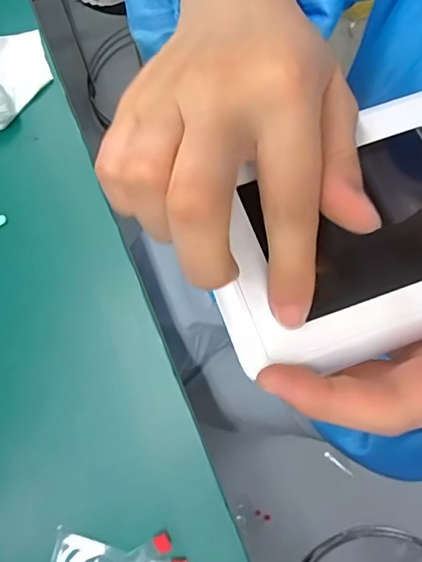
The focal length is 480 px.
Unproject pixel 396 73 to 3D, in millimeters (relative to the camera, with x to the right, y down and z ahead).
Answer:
(94, -111, 241)

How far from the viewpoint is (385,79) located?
9.75 inches

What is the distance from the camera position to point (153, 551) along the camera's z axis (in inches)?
11.74

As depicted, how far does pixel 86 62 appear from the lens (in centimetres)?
127.5

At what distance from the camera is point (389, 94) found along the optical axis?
24.8cm

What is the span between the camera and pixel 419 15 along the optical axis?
22.0cm

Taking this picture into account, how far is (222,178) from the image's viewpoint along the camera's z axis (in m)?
0.131

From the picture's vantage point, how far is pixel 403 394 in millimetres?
161

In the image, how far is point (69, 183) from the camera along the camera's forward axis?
380 millimetres

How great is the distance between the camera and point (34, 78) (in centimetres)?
36.5
